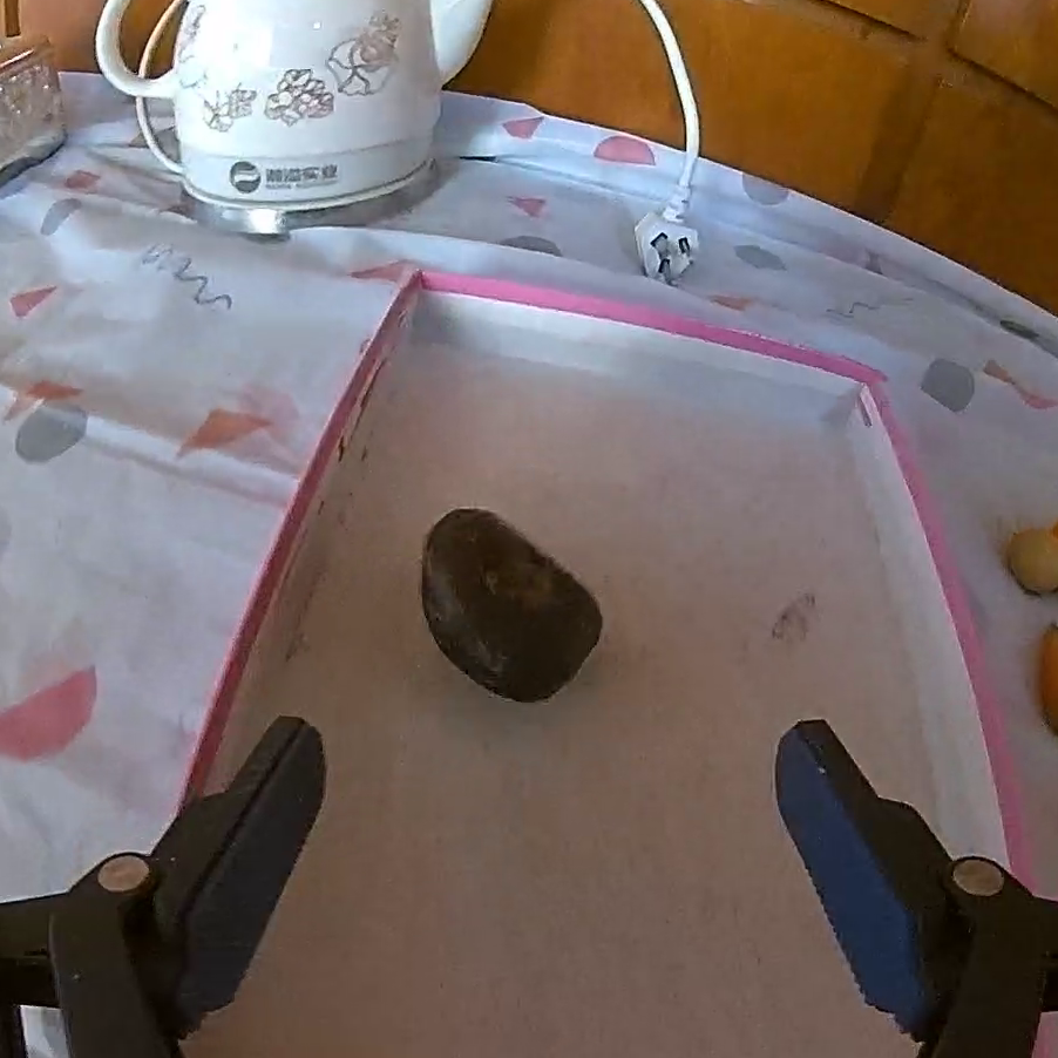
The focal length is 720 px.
**Question:** The dark brown fruit at pixel <510, 602> width?
**Answer:** 3.2cm

**Question:** Which is further into the scene, the white floral kettle at pixel <309, 54> or the pink-rimmed tray at pixel <652, 808>?
**Answer:** the white floral kettle

**Question:** From the image, estimate how long the dark brown fruit at pixel <510, 602> really is.
**Answer:** 4.6cm

**Question:** What is the depth value of the dark brown fruit at pixel <510, 602>?
**Answer:** 15.6cm

